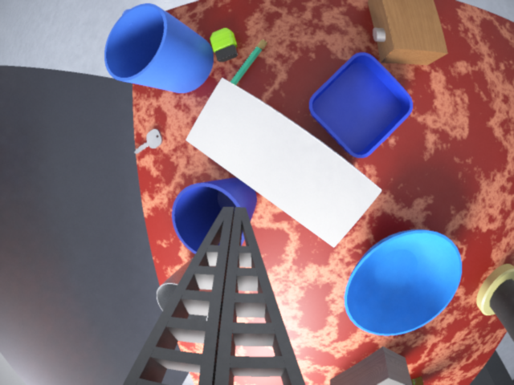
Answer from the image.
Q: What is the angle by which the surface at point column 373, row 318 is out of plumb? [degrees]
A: 29
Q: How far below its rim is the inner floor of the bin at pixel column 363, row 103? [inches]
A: 1.1
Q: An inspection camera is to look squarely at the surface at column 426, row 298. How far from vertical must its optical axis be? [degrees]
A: 54
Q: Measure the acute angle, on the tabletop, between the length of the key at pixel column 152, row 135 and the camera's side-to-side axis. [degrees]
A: 25
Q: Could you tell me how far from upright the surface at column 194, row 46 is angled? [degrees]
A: 0
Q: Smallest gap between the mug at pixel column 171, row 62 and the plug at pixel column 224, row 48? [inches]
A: 0.2
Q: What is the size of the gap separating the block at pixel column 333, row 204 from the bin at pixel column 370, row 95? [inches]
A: 0.3
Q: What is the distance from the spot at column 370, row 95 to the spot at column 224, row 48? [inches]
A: 6.7
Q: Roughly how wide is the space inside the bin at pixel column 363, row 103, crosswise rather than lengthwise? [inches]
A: 2.9
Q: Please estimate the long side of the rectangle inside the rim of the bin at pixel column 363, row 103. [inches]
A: 3.3
